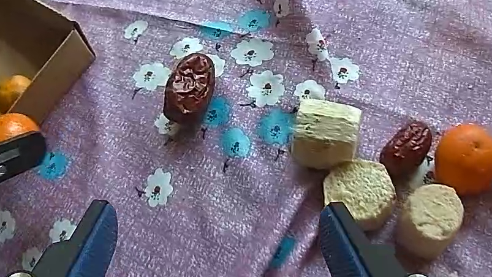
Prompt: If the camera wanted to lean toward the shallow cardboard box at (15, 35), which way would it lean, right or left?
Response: left

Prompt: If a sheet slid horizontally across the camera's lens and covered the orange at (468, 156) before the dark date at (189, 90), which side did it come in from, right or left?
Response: right

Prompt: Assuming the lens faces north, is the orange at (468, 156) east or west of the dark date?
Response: east

